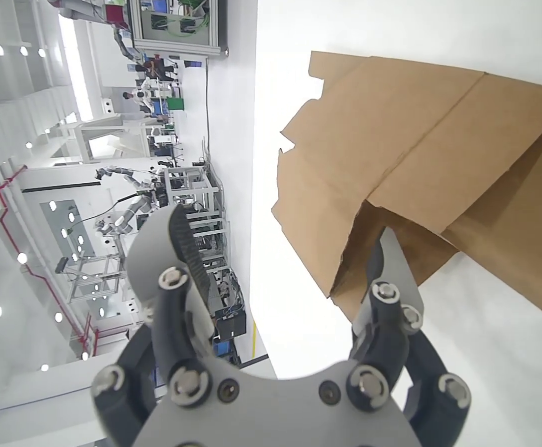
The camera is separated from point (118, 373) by 0.07 metres.
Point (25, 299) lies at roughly 5.35 metres from the camera.
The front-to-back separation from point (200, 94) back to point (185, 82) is 1.10 metres.
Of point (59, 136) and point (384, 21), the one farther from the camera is point (59, 136).
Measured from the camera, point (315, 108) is 0.18 metres away.
